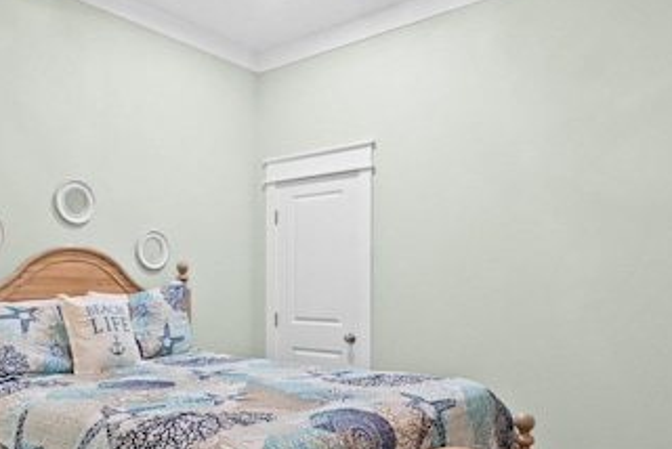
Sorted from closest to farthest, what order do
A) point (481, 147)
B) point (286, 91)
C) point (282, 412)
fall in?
point (282, 412) < point (481, 147) < point (286, 91)

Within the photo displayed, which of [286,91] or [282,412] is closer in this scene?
[282,412]

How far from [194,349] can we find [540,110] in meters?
2.46

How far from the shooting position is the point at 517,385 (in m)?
3.28

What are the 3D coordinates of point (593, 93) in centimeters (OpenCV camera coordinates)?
(125, -63, 323)

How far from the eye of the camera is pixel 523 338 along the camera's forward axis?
3.29 metres

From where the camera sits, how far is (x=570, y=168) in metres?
3.25

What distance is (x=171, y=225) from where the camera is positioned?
3.84 m

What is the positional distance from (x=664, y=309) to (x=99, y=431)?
2553mm

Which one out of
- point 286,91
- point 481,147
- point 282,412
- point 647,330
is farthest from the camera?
point 286,91

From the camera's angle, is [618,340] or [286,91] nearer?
[618,340]

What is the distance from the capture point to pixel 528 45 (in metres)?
3.44

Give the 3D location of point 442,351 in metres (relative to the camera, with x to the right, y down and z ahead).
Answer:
(0.60, 0.76, 3.55)

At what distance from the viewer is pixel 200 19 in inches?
158

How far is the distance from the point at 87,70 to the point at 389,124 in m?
1.84

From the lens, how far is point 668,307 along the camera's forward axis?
294 centimetres

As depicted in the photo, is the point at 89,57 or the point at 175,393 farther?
the point at 89,57

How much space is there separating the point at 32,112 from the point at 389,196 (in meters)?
2.12

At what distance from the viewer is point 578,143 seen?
10.6 feet

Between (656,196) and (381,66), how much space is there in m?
1.76

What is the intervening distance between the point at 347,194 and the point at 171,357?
5.33 ft

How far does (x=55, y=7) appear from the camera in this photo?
3.28m

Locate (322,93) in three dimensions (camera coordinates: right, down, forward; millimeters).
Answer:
(-120, -875, 4219)
